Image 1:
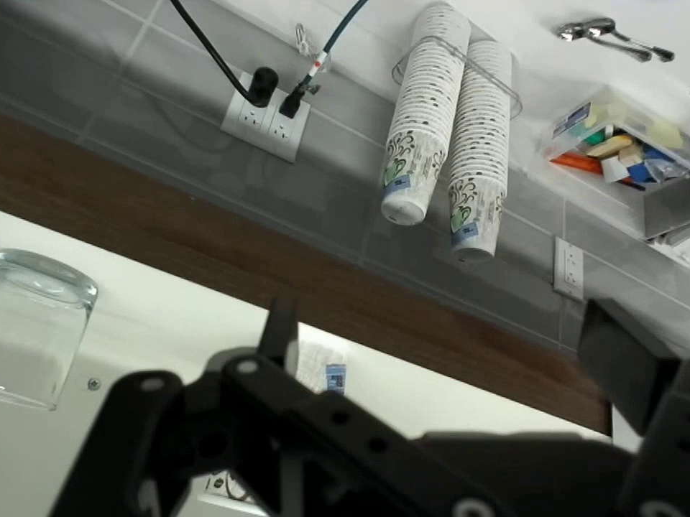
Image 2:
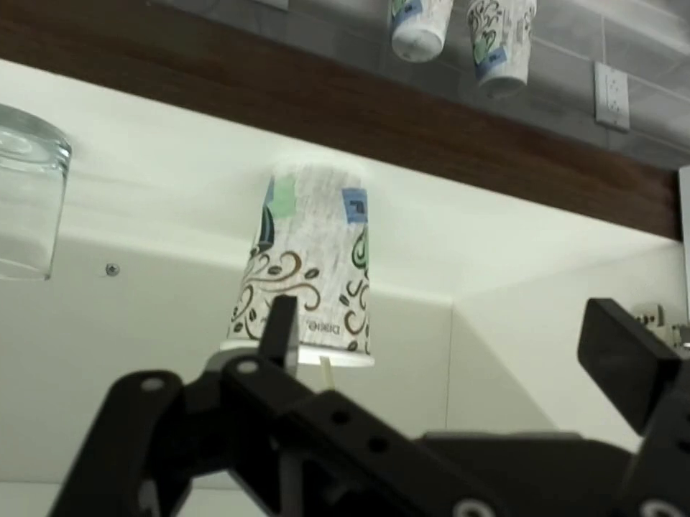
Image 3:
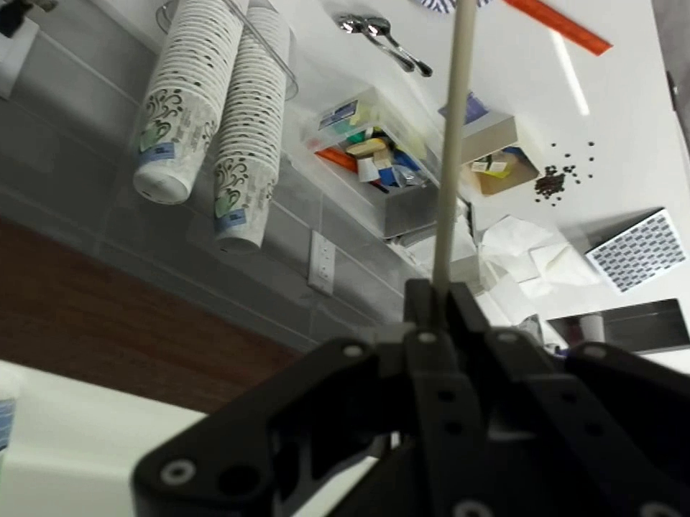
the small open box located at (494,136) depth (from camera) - 98.5 cm
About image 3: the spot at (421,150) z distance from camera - 102.7 cm
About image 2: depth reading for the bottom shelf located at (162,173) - 35.3 cm
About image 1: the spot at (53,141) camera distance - 30.8 cm
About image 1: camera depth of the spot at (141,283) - 33.9 cm
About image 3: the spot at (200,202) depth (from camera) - 75.1 cm
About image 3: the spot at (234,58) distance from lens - 68.8 cm
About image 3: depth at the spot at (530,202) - 121.0 cm
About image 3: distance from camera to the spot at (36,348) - 21.4 cm
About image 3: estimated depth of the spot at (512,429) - 10.6 cm
